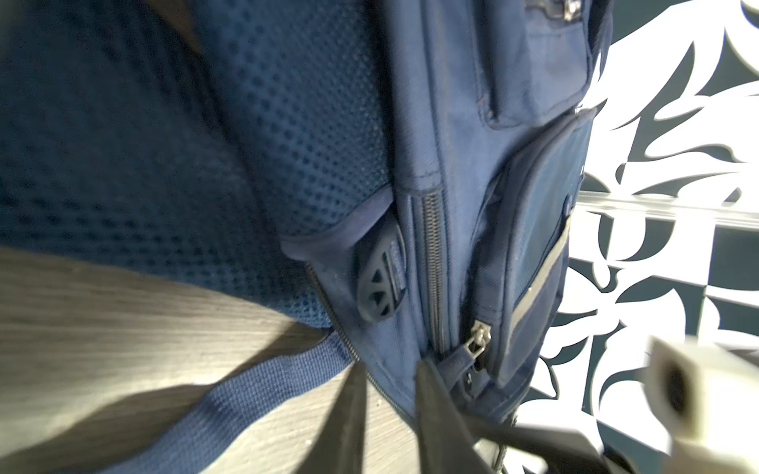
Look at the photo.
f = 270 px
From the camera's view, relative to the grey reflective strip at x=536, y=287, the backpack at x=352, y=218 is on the left.
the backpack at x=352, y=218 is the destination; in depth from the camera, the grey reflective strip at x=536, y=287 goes closer
